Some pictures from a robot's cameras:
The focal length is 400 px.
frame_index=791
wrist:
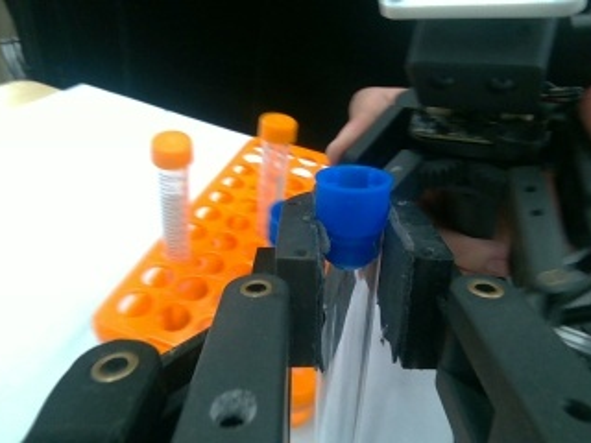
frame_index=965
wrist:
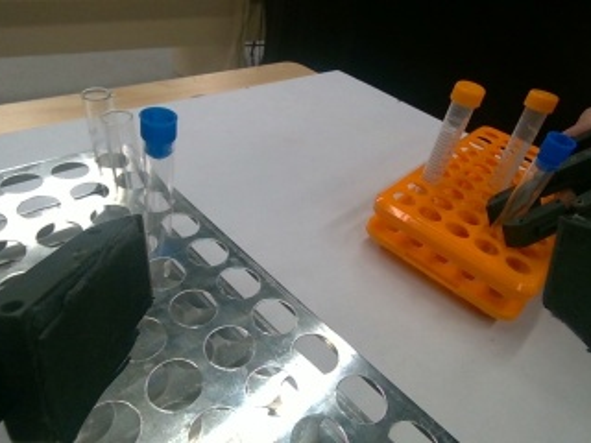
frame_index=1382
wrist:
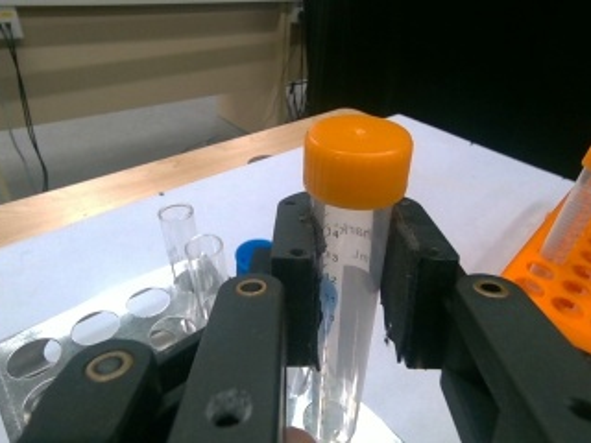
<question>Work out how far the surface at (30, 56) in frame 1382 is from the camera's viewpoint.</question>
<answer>I'd estimate 1.217 meters.</answer>
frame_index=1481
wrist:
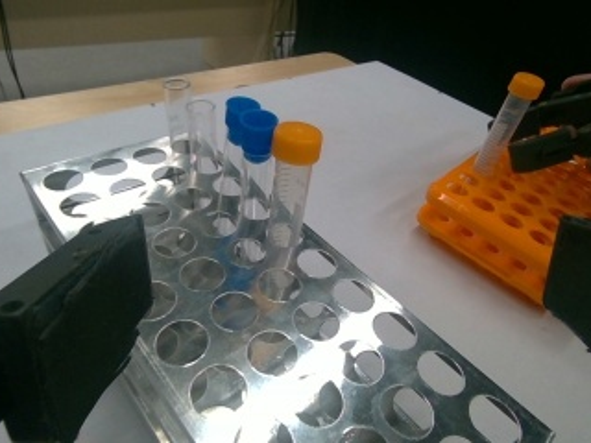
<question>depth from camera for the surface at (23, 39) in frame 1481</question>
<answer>1.282 meters from the camera.</answer>
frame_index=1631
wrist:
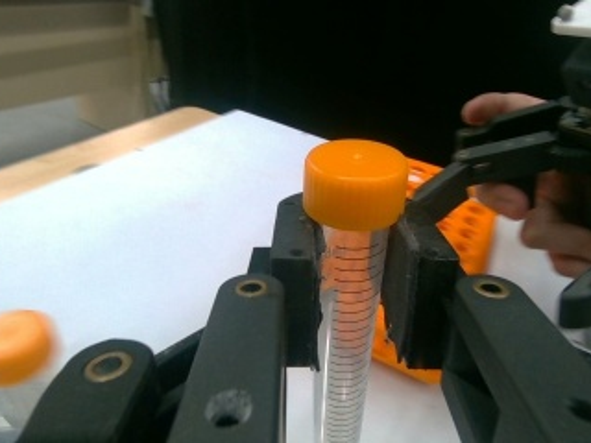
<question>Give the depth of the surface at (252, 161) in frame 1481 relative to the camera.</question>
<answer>0.182 meters, roughly.</answer>
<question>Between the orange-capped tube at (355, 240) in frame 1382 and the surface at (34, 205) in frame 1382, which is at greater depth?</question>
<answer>The surface at (34, 205) in frame 1382 is the more distant one.</answer>
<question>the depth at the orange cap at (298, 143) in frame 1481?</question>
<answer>About 0.162 meters.</answer>
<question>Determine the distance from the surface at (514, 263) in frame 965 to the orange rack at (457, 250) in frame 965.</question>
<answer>Somewhere around 0.042 meters.</answer>
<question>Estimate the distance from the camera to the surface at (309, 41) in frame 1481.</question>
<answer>1.470 meters, roughly.</answer>
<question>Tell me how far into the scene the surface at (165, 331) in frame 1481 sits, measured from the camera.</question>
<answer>Roughly 0.149 meters from the viewpoint.</answer>
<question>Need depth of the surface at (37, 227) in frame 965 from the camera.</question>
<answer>It's 0.183 meters away.</answer>
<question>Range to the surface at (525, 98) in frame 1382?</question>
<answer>The depth is 1.027 meters.</answer>
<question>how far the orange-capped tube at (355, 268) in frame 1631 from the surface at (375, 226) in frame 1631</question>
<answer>About 0.012 meters, straight-line.</answer>
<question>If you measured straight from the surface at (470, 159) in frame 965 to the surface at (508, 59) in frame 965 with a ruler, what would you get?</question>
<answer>My estimate is 0.817 meters.</answer>
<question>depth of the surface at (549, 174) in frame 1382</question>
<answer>It's roughly 0.481 meters from the lens.</answer>
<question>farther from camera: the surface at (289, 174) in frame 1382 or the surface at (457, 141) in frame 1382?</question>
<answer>The surface at (457, 141) in frame 1382, I'd say.</answer>
